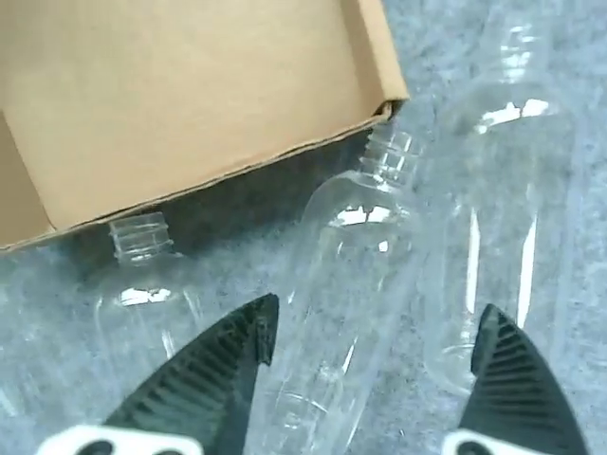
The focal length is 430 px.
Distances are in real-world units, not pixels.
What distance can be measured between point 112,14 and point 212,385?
0.143 meters

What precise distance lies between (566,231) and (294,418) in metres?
0.125

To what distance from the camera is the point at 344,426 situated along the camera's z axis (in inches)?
6.80

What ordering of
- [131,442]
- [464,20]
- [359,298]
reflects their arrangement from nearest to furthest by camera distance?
[131,442] → [464,20] → [359,298]

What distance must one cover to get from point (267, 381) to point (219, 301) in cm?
3.8

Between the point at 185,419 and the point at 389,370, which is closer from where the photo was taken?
the point at 185,419

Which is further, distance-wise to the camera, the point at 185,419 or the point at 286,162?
the point at 286,162

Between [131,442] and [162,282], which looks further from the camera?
[162,282]

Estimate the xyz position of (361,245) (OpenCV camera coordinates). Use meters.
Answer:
(0.018, 0.006, 0.160)

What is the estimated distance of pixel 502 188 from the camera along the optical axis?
0.150 metres

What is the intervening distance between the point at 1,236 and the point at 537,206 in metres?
0.189

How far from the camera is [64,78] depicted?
6.54 inches

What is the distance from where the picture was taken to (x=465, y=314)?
0.159 m

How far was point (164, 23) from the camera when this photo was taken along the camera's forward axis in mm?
157

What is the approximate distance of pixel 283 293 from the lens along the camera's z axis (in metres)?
0.168

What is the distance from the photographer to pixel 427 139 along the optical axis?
0.151 meters

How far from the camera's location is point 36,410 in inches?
7.63

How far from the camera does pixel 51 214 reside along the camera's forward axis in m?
0.174

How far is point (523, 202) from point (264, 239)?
0.310 feet

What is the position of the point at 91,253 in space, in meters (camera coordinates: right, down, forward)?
(-0.092, 0.010, 0.178)

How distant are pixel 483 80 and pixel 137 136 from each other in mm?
127

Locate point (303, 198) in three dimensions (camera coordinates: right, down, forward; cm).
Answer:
(-0.4, -1.1, 16.1)

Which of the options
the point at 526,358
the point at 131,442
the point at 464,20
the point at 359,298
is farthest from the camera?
the point at 359,298
